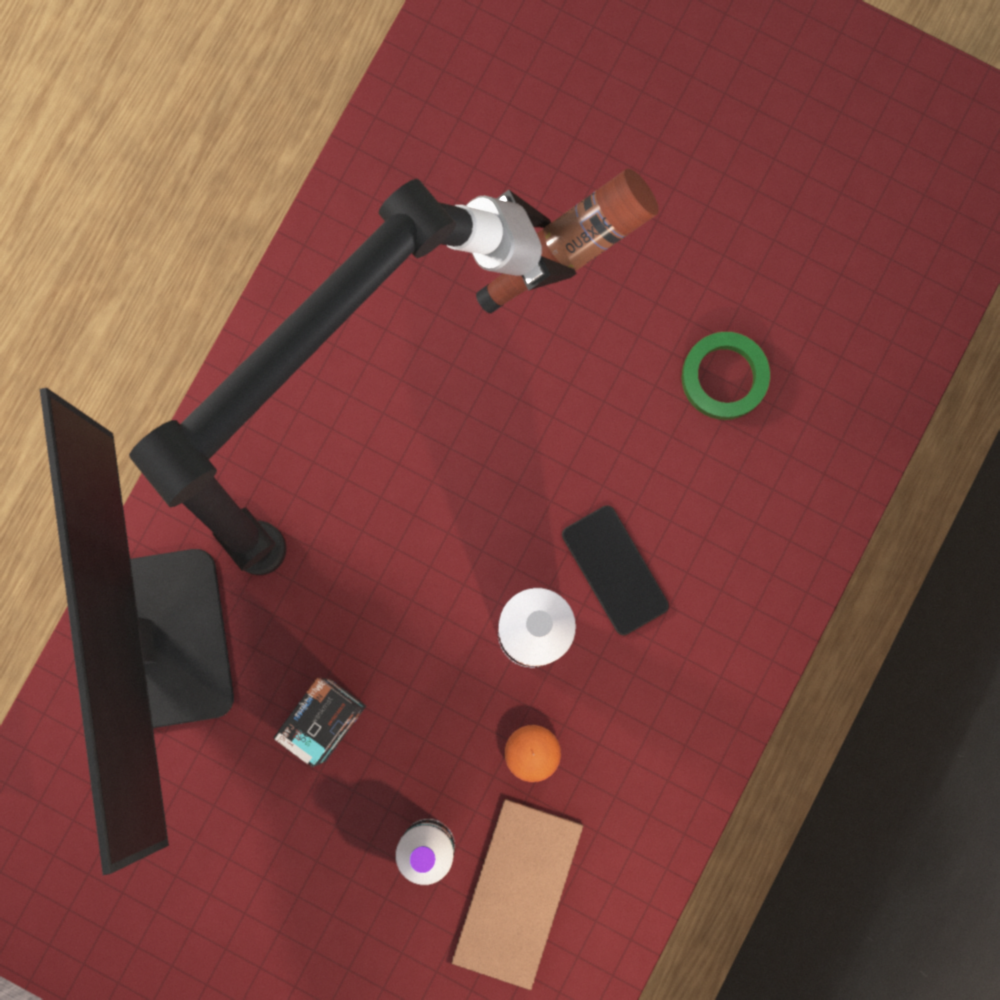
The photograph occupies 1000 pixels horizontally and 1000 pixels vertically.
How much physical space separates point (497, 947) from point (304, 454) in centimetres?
67.6

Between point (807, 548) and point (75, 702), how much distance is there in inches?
38.05

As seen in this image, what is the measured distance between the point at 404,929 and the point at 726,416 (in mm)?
775

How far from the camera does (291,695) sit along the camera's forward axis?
7.045ft

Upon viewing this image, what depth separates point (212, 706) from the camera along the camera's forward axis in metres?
2.13

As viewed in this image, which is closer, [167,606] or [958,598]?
[167,606]

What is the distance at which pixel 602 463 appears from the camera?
2.18 meters

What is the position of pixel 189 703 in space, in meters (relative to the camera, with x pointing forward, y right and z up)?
(2.135, -0.397, -0.260)

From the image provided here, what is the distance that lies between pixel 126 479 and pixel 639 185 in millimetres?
1496

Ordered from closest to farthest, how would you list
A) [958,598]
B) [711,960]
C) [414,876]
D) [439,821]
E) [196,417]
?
[196,417] → [414,876] → [439,821] → [958,598] → [711,960]

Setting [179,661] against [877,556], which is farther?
[877,556]

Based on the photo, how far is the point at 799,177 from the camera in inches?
87.79

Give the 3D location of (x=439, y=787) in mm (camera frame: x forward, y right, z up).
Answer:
(2135, -77, -368)

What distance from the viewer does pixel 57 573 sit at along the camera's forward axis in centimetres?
301.2

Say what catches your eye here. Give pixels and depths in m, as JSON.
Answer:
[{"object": "box", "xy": [319, 722], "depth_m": 1.979}]

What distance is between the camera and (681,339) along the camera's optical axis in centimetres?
220.4

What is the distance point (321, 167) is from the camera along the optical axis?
2227 mm

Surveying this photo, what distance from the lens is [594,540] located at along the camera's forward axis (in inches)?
85.22
